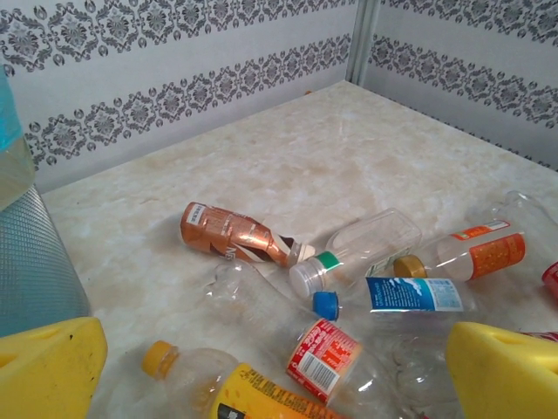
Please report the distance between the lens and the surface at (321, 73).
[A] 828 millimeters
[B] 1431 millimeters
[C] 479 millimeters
A

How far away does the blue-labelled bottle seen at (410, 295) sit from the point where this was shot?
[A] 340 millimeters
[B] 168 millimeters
A

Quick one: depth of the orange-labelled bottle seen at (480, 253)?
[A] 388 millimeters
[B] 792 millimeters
A

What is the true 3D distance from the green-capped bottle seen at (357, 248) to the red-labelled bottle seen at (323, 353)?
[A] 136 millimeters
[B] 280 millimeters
A

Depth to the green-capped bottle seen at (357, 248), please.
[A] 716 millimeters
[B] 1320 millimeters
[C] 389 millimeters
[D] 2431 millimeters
C

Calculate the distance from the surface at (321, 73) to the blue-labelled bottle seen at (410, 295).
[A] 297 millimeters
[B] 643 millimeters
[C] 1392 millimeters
B

